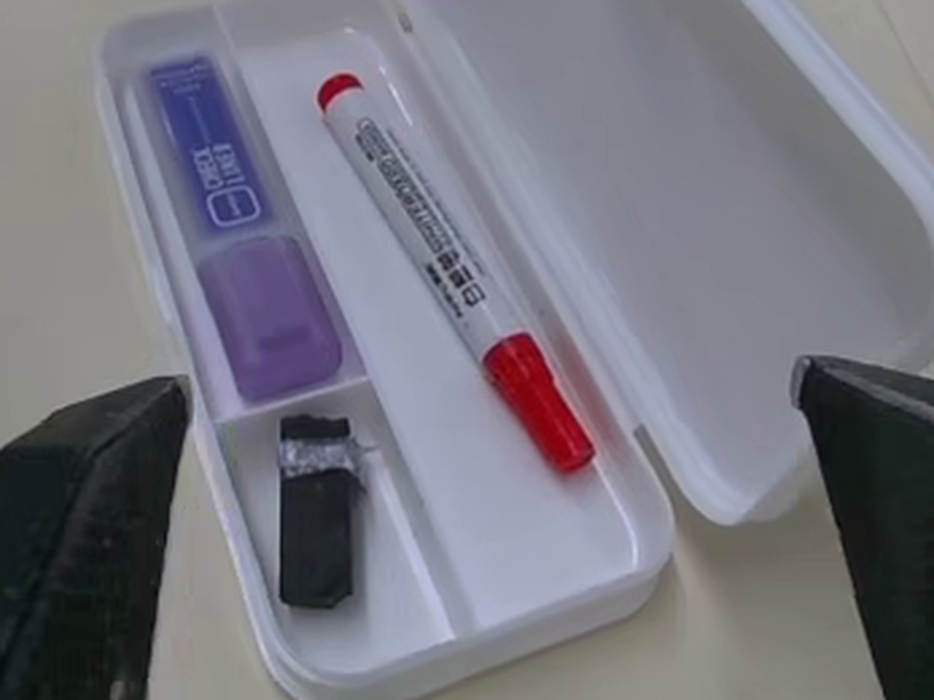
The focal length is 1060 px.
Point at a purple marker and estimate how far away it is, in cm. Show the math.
Pixel: (257, 278)
Endpoints: (188, 242), (272, 212)
Span in the image = sqrt((272 - 188)^2 + (242 - 212)^2) = 89 px
True span ≈ 2.3 cm
Depth = focal length * true span / span in the image = 1060 * 2.3 / 89 = 27.4 cm
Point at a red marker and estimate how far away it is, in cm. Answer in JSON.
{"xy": [491, 321], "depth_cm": 25.8}
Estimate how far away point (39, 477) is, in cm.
7.5
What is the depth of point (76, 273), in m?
0.275
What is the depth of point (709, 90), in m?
0.208
